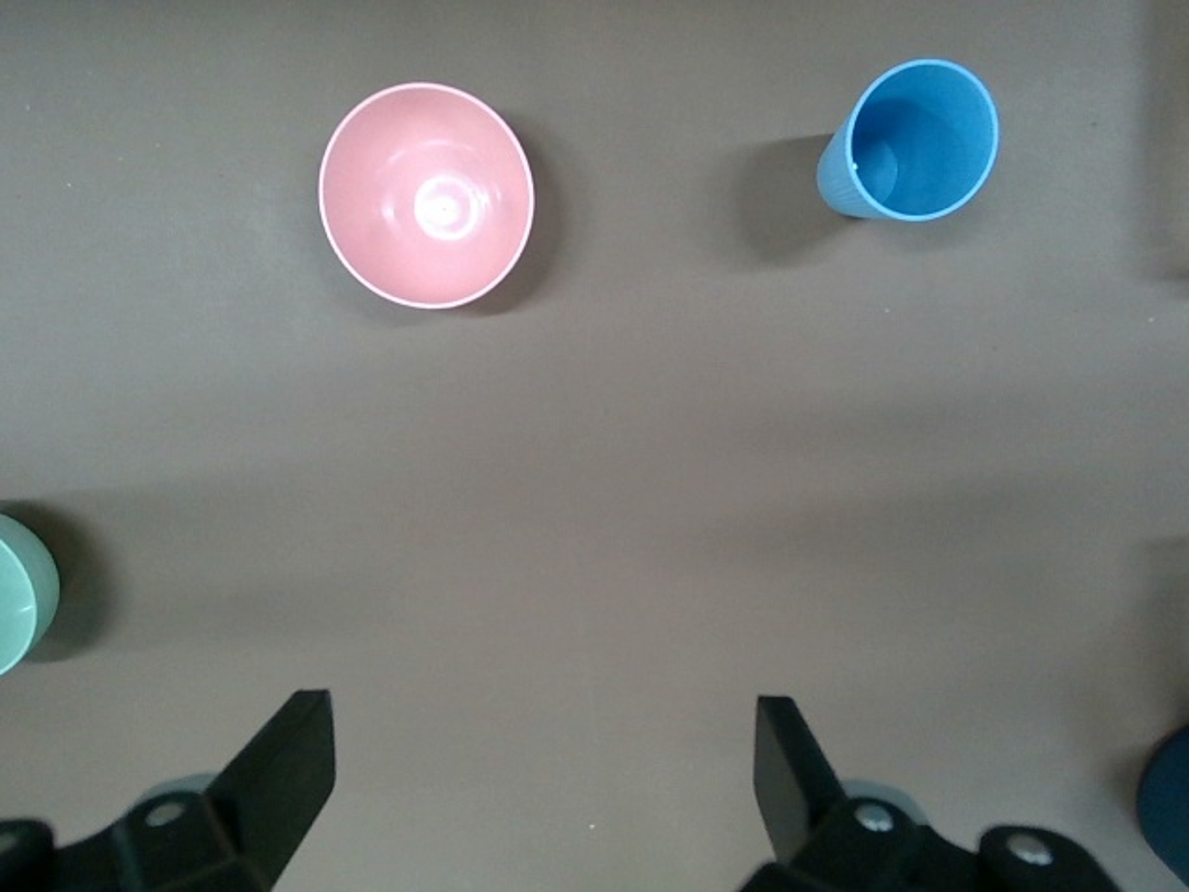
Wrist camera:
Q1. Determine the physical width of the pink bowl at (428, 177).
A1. Close to 13 cm.

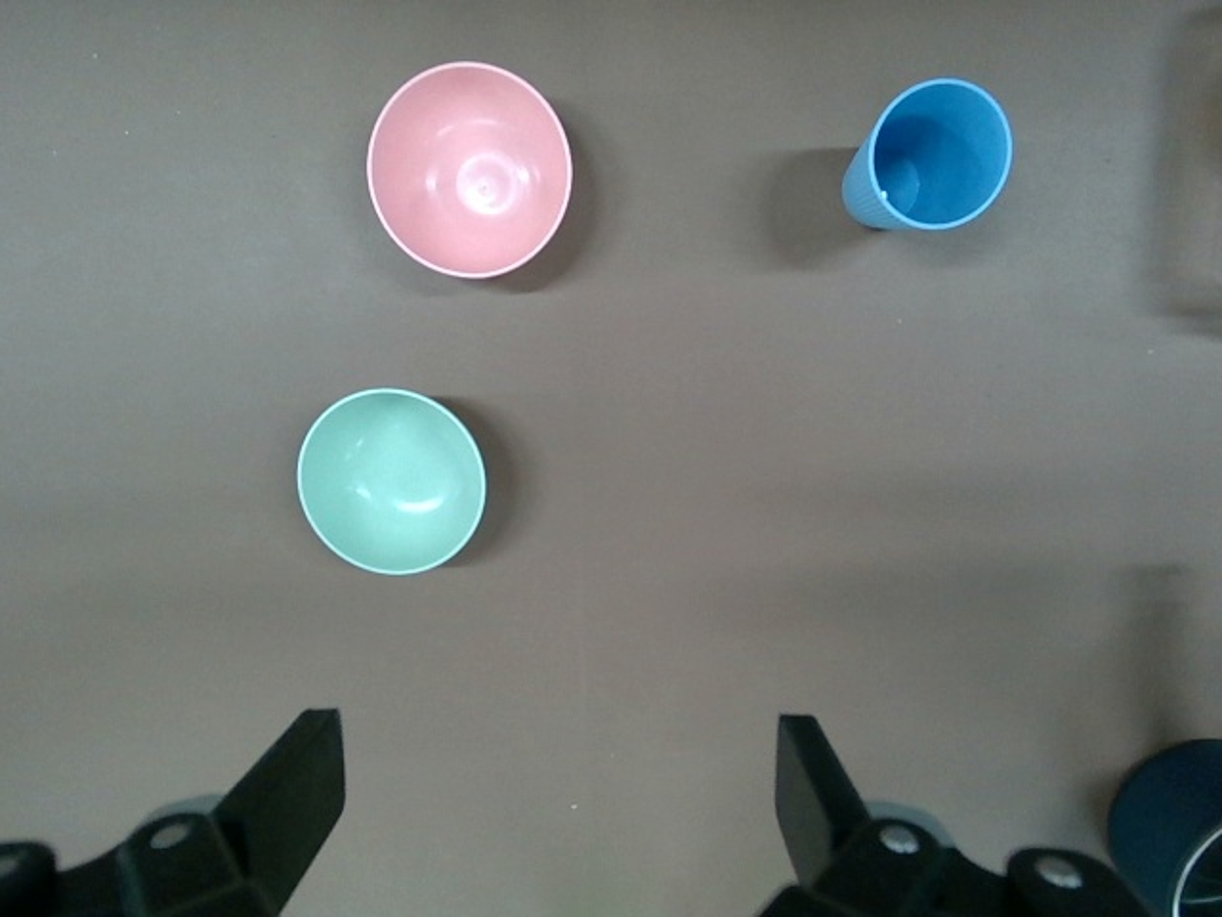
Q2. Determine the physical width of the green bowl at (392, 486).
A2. Close to 14 cm.

